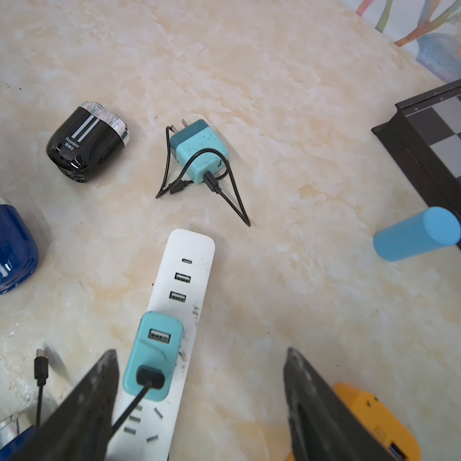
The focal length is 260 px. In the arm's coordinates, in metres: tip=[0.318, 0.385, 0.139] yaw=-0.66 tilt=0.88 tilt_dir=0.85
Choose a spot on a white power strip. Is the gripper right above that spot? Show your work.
White power strip: pixel (141, 440)
Spot straight below the gripper: (191, 356)
Gap right in the image ≈ -0.034 m
Gap up in the image ≈ -0.052 m
Image right, in the arm's axes = (cos(yaw), sin(yaw)) = (cos(-0.66), sin(-0.66)) = (0.790, -0.613)
Image up, in the arm's axes = (-sin(yaw), cos(yaw)) = (0.613, 0.790)
Move = gap right × image right + gap up × image up = -0.034 × (0.790, -0.613) + (-0.052) × (0.613, 0.790) = (-0.059, -0.020) m
Goal = tip + move = (0.318, 0.385) + (-0.059, -0.020) = (0.259, 0.365) m
Length of the move = √((-0.059)² + (-0.020)²) = 0.062 m
Lined up (within 0.02 m)? 0.062 ≥ 0.02, so no
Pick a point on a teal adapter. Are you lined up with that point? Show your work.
Teal adapter: pixel (154, 352)
Spot straight below the gripper: (191, 356)
Gap right in the image ≈ -0.024 m
Gap up in the image ≈ 0.003 m
Image right, in the arm's axes = (cos(yaw), sin(yaw)) = (cos(-0.66), sin(-0.66)) = (0.790, -0.613)
Image up, in the arm's axes = (-sin(yaw), cos(yaw)) = (0.613, 0.790)
Move = gap right × image right + gap up × image up = -0.024 × (0.790, -0.613) + 0.003 × (0.613, 0.790) = (-0.017, 0.017) m
Goal = tip + move = (0.318, 0.385) + (-0.017, 0.017) = (0.301, 0.402) m
Length of the move = √((-0.017)² + 0.017²) = 0.024 m
Lined up (within 0.02 m)? 0.024 ≥ 0.02, so no
